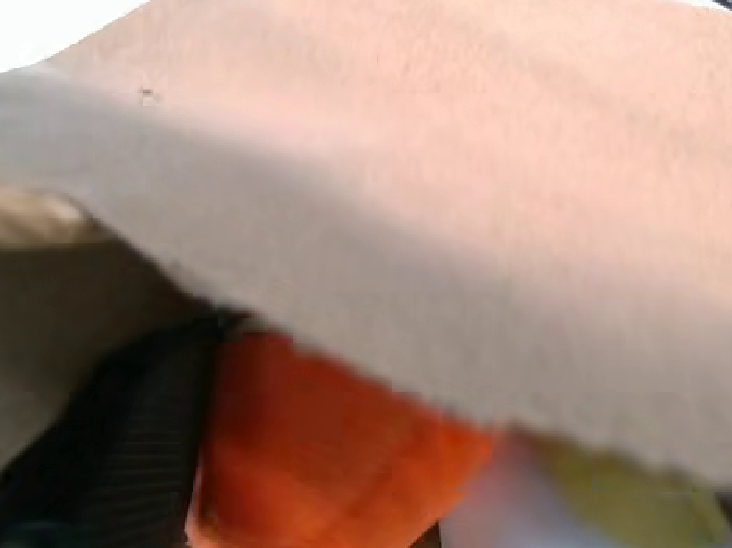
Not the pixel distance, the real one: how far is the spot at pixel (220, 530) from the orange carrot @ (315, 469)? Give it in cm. 1.6
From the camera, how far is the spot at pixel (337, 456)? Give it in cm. 8.5
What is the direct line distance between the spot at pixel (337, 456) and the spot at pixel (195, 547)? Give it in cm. 2.5
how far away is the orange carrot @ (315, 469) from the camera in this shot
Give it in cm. 8.4
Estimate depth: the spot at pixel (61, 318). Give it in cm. 7.1
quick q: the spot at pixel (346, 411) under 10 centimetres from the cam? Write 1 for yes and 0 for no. 1
